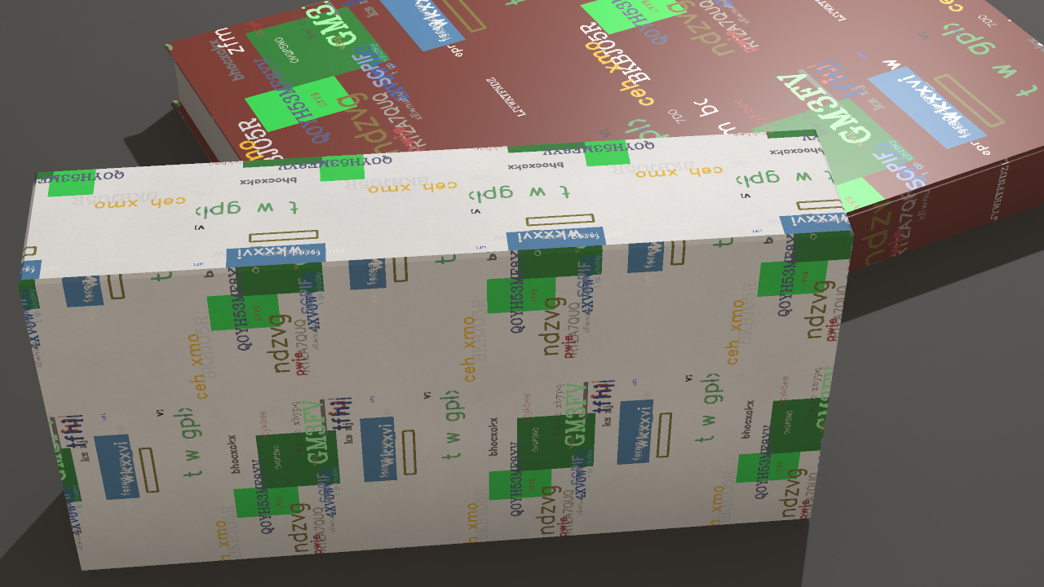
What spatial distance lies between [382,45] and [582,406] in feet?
0.622

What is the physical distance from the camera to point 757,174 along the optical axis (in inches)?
16.52

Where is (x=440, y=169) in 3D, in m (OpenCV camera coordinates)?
(-0.018, -0.028, 0.421)

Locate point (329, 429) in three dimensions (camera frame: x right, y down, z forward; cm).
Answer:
(-4.3, 3.1, 42.8)

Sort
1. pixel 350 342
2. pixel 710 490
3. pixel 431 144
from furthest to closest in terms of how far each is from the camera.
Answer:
pixel 431 144, pixel 710 490, pixel 350 342

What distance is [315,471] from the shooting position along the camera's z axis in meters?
0.436

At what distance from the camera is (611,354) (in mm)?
421

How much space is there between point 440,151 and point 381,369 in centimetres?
5.1

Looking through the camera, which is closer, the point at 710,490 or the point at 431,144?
the point at 710,490

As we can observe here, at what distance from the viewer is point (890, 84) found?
566 millimetres

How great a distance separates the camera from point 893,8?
59.8 cm

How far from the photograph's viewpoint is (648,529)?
46.1 centimetres

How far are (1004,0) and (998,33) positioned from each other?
6.0 cm

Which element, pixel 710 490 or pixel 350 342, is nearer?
pixel 350 342

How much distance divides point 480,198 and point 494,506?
80mm

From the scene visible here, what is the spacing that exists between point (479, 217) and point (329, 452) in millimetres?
68

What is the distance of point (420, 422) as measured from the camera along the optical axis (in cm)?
42.9

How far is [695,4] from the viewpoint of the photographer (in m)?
0.599

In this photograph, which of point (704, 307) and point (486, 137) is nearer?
point (704, 307)

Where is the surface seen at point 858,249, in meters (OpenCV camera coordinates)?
(0.094, -0.012, 0.531)

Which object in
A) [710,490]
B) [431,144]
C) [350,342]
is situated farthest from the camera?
[431,144]

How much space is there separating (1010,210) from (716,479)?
156 mm

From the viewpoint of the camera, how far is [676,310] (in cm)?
41.4
